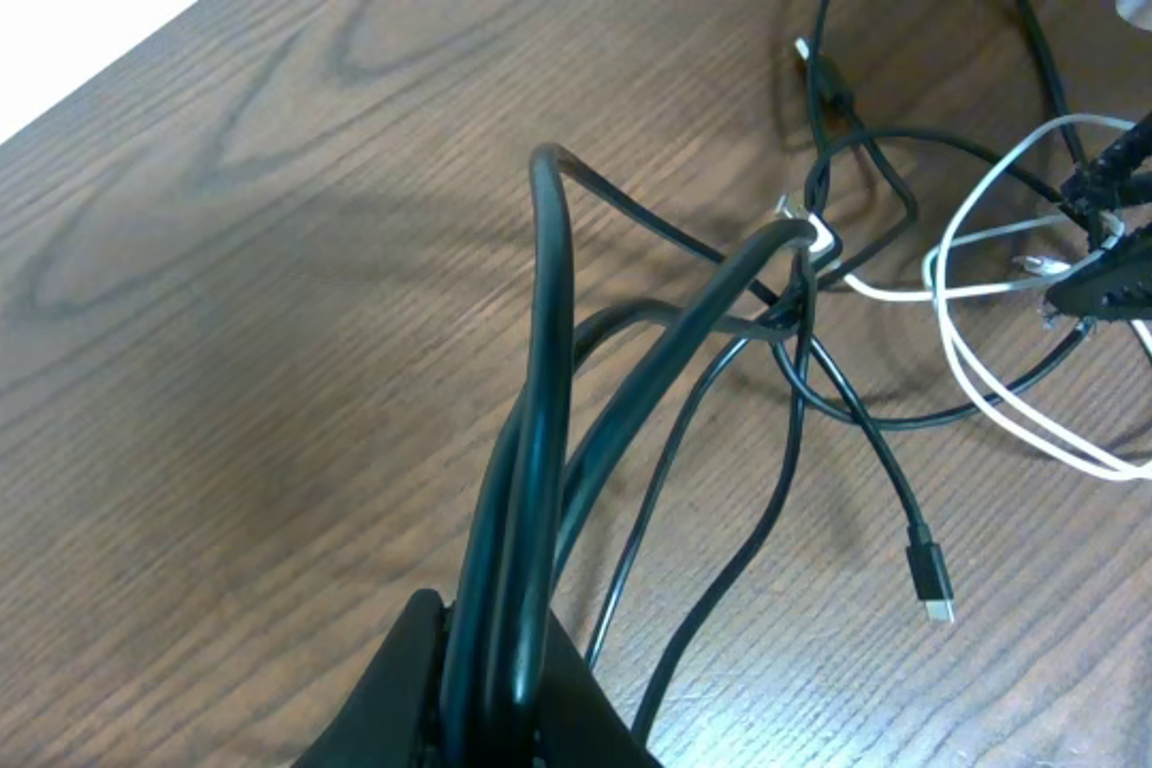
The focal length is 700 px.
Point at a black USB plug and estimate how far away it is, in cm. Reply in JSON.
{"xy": [926, 555], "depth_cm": 26.7}
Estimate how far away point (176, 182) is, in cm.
35.7
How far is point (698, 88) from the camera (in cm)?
34.9
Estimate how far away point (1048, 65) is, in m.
0.333
